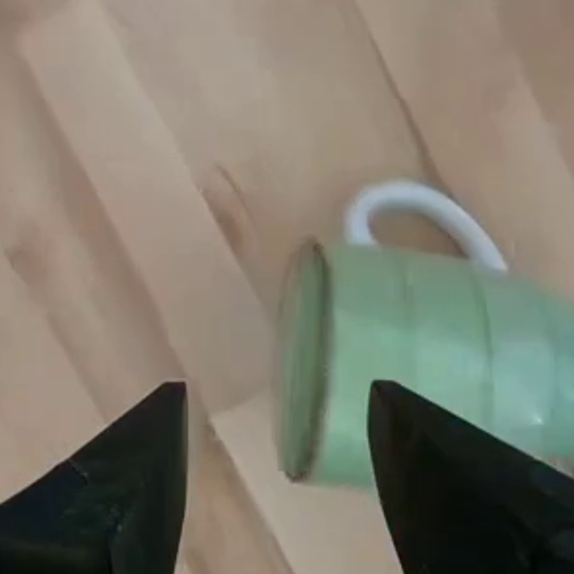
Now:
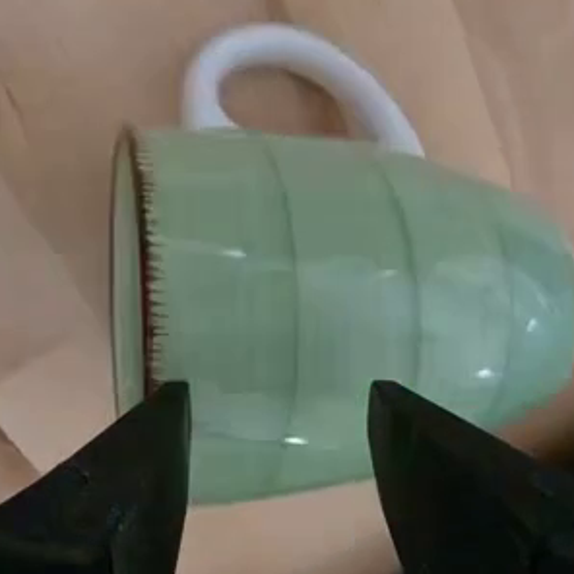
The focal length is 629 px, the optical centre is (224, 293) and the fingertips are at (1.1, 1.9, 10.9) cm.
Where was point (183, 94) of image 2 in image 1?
[344, 221]
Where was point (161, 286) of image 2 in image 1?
[337, 334]
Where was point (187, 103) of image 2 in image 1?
[346, 227]
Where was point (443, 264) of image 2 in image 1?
[509, 344]
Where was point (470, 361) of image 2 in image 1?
[525, 411]
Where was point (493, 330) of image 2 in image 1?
[542, 393]
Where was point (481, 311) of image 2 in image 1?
[534, 378]
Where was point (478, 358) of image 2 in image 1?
[531, 410]
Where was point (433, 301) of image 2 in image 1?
[501, 367]
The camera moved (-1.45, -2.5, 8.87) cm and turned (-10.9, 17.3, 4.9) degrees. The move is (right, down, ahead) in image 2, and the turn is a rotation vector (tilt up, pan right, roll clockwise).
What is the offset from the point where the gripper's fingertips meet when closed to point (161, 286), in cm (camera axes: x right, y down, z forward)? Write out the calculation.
Match in image 1: (337, 334)
Lens distortion: small
Without the rotation = (337, 334) rotated by (10.9, -17.3, -4.9) degrees = (143, 212)
Shift in y = 212 - 286 = -74 px
Pixels from centre = 212 - 293 = -81 px
Depth = (focal length · move down - pixels from centre · move ahead) / shift = (629 · (-2.5) - (-81) · 8.87) / (-74) = (-1572.5 - (-718.47)) / (-74) = -854.03 / (-74) = 11.5 cm
Right of the camera = (x - centre x) · depth / focal length = (161 - 224) · 11.5 / 629 = -1.2 cm
Down from the camera = (y - centre y) · depth / focal length = (286 - 293) · 11.5 / 629 = -0.1 cm
From the fingertips = (right, down, depth) - fingertips = (-1.2, -0.1, 11.5) - (1.1, 1.9, 10.9) = (-2.3, -2.0, 0.6) cm
Between the fingers? maybe
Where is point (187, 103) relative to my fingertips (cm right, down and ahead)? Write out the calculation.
Match in image 1: (346, 227)
Lens distortion: too large to triangulate
Estimated depth ≈ 16.9 cm
Right of the camera = (x - centre x) · depth / focal length = (187 - 224) · 16.9 / 629 = -1.0 cm
Down from the camera = (y - centre y) · depth / focal length = (103 - 293) · 16.9 / 629 = -5.1 cm
From the fingertips = (right, down, depth) - fingertips = (-1.0, -5.1, 16.9) - (1.1, 1.9, 10.9) = (-2.1, -7.0, 6.0) cm
Between the fingers? no
